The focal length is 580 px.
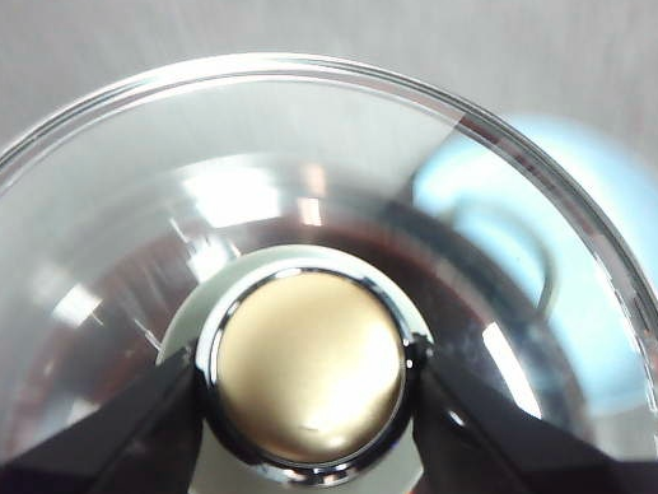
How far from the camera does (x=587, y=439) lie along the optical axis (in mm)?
207

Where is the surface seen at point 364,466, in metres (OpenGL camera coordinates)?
(0.006, -0.039, -0.104)

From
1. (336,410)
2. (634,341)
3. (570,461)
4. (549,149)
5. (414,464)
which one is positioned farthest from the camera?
(549,149)

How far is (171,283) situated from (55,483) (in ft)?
0.44

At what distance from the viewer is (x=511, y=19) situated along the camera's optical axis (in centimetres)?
55.0

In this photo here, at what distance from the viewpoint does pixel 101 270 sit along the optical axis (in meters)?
0.20

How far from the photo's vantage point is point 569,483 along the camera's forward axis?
6.7cm

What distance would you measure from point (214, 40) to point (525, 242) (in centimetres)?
39.5

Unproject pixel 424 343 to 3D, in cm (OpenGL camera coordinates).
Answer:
(2.0, -2.0, -12.3)

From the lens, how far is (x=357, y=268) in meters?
0.12

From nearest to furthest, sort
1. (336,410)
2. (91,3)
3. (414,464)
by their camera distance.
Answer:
(336,410) → (414,464) → (91,3)

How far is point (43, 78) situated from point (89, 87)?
0.04 m

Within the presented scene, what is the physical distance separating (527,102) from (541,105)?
0.01 meters

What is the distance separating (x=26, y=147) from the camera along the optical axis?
0.585ft

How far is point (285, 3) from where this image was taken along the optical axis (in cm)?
53.5

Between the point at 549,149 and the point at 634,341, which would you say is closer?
the point at 634,341

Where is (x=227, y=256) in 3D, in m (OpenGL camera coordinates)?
(-0.034, -0.003, -0.194)

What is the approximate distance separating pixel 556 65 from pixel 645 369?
0.43 m

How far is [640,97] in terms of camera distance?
516 millimetres

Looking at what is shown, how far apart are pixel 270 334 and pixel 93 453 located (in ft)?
0.12

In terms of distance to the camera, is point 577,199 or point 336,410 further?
point 577,199

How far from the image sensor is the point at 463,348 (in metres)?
0.19

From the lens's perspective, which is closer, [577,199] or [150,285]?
[577,199]
